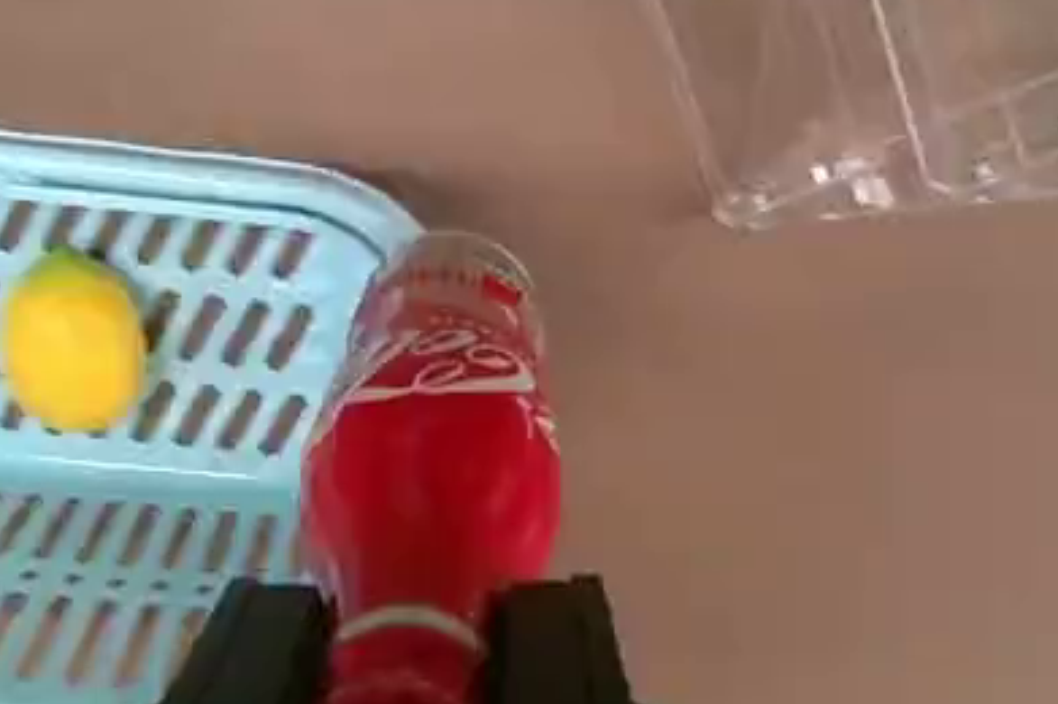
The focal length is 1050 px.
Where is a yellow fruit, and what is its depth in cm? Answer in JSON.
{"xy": [74, 353], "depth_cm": 45.9}
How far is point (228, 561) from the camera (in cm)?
48.4
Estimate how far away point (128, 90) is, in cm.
48.2
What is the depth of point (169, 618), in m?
0.441
